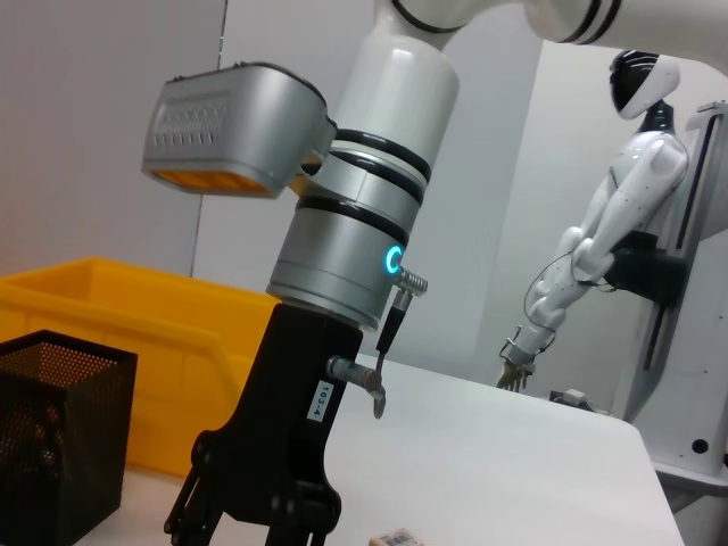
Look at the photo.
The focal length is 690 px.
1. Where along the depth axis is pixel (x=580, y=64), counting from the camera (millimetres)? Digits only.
2426
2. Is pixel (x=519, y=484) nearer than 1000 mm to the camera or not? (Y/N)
Y
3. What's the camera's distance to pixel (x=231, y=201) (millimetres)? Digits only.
926
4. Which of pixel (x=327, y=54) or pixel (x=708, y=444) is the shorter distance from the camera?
pixel (x=327, y=54)
